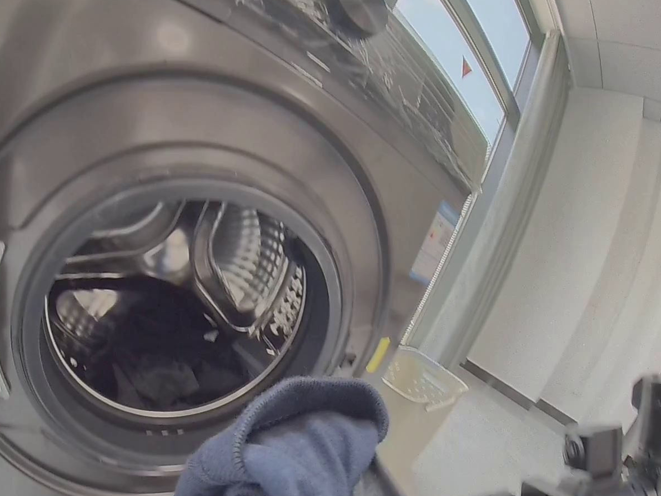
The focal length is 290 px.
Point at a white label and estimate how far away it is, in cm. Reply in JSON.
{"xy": [443, 226], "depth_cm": 37.5}
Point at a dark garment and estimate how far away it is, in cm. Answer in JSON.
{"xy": [299, 451], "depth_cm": 6.0}
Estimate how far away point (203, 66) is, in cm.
15.1
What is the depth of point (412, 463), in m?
0.846
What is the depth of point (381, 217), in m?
0.302
